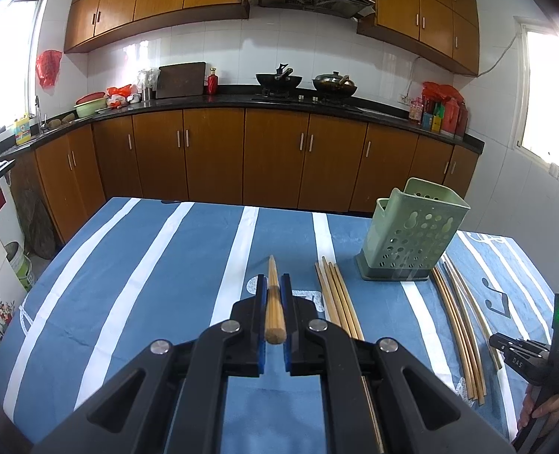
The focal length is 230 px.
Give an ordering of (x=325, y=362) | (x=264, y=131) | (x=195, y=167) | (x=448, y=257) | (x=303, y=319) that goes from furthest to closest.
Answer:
1. (x=195, y=167)
2. (x=264, y=131)
3. (x=448, y=257)
4. (x=303, y=319)
5. (x=325, y=362)

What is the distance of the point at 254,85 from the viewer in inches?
61.09

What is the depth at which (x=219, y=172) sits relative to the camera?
1404 millimetres

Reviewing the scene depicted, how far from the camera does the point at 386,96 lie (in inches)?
63.64

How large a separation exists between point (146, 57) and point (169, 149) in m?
1.065

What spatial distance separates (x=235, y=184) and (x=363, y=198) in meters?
0.895

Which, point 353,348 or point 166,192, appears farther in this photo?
point 166,192

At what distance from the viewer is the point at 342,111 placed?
1217mm

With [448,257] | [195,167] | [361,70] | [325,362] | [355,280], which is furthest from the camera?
[361,70]

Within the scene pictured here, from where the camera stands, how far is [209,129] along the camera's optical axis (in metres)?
1.240

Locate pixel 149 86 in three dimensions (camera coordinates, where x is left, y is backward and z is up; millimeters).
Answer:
(1065, -1396, 1159)

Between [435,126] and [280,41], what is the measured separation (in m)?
1.479

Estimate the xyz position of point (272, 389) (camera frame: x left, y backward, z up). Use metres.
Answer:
(0.005, -0.179, -0.155)

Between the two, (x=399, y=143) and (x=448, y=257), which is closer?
(x=448, y=257)

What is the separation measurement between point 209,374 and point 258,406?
16.3 centimetres

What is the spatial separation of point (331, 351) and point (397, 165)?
1636 mm

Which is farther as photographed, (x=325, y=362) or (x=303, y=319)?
(x=303, y=319)

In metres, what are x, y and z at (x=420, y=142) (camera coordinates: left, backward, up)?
(-0.991, -1.305, 0.591)

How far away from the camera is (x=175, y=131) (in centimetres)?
122.1

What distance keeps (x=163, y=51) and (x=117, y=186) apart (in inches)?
47.43

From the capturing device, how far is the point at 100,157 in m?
1.247

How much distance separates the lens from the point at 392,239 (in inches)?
10.78

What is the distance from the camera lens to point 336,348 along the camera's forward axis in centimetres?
6.6
